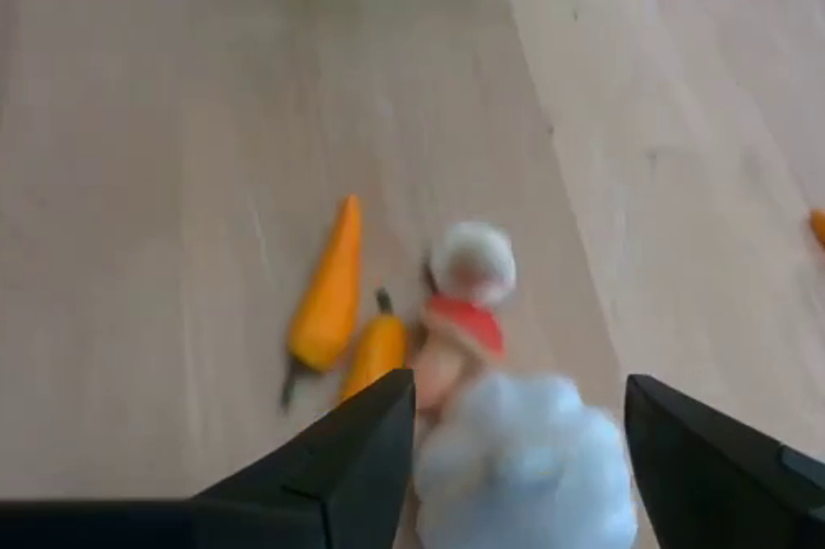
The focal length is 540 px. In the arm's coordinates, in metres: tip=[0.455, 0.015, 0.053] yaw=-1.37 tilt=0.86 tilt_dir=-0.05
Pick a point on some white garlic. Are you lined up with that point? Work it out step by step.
White garlic: at (525, 470)
Where the gripper would land if lowered straight down: (493, 418)
Gap right in the picture ≈ 0.002 m
Gap up in the picture ≈ -0.014 m
Picture right, in the arm's axes = (cos(yaw), sin(yaw)) = (cos(-1.37), sin(-1.37)) = (0.199, -0.980)
Picture up, in the arm's axes = (-sin(yaw), cos(yaw)) = (0.980, 0.199)
Move = gap right × picture right + gap up × picture up = 0.002 × (0.199, -0.980) + (-0.014) × (0.980, 0.199) = (-0.013, -0.005) m
Target = tip + move = (0.455, 0.015) + (-0.013, -0.005) = (0.442, 0.010) m
Distance to move = √((-0.013)² + (-0.005)²) = 0.014 m
Lined up (within 0.02 m)? 0.014 < 0.02, so yes
